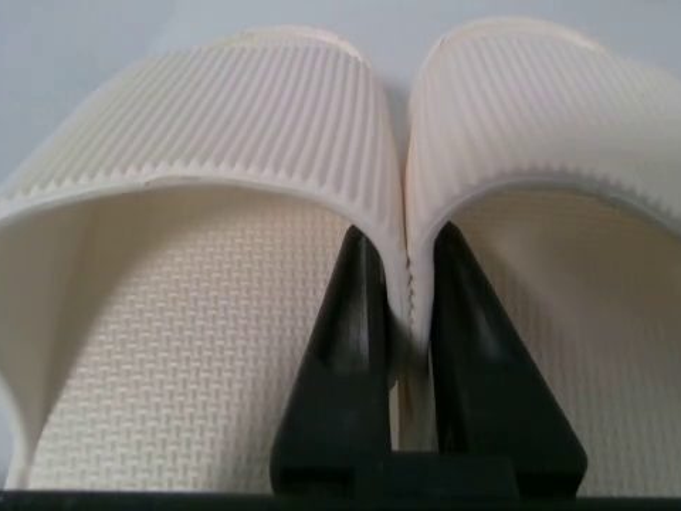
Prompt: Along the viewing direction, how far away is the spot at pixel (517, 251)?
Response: 0.133 meters

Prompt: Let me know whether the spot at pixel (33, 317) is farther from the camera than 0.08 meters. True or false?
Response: True

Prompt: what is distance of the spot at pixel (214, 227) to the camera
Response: 0.138 meters

